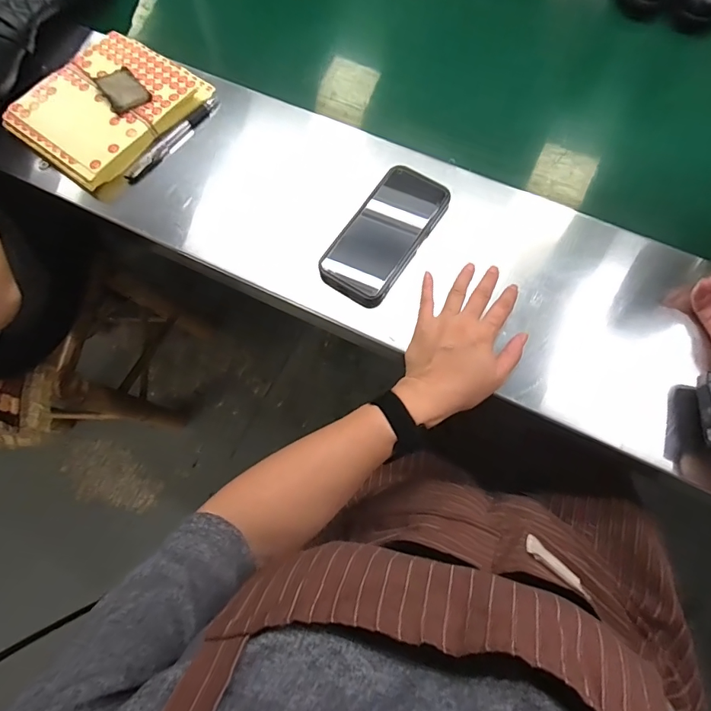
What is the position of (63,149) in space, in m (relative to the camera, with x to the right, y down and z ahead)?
(-0.348, -0.247, 0.536)

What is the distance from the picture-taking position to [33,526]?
1137 mm

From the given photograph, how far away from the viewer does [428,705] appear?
0.689 ft

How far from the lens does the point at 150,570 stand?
1.068 feet

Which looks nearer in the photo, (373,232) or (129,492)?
(373,232)

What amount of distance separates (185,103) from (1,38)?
0.26 metres

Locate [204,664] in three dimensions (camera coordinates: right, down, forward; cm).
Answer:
(-7.3, 15.0, 22.5)

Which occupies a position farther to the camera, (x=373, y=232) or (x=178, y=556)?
(x=373, y=232)

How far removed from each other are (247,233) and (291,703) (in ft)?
6.37

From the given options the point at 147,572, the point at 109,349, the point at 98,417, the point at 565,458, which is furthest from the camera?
the point at 109,349

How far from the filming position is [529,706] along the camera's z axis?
209mm

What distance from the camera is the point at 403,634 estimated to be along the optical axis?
0.23 meters

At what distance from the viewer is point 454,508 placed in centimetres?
46.3

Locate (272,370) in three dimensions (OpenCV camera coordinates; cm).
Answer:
(-23.1, 3.8, 125.1)

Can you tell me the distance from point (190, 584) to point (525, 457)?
444 mm

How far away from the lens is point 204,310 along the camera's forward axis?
122.5 cm

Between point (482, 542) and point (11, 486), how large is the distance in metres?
1.15

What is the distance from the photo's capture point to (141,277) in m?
1.06

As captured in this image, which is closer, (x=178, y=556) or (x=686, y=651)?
(x=178, y=556)

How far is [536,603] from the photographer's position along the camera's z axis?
24.7cm

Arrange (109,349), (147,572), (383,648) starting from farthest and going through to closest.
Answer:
(109,349), (147,572), (383,648)

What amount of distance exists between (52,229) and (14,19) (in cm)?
30.0

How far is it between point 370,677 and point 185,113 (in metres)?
0.61
